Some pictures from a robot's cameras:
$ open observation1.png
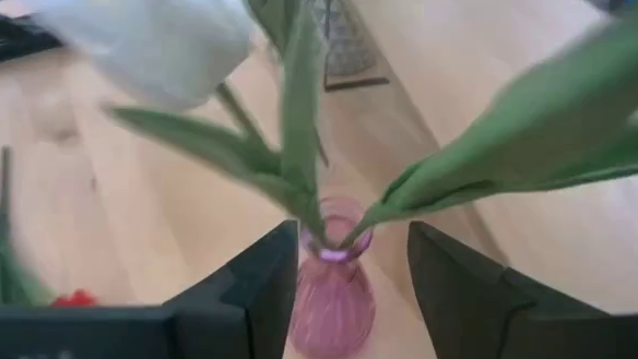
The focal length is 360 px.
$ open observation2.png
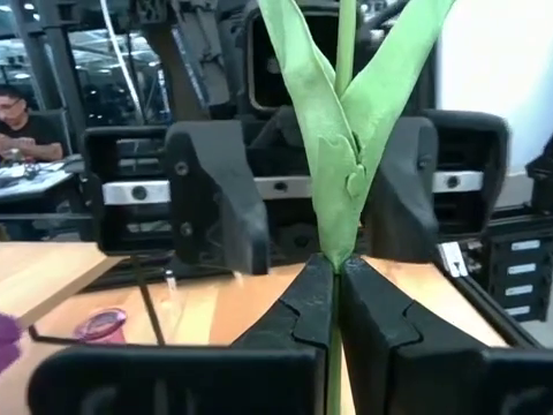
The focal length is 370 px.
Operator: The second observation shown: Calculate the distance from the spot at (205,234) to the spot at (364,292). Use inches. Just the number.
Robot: 3.4
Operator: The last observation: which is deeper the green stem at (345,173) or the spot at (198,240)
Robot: spot at (198,240)
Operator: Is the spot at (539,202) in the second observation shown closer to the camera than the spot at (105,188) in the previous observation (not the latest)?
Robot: no
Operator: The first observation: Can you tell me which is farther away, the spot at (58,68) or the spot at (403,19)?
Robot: spot at (58,68)
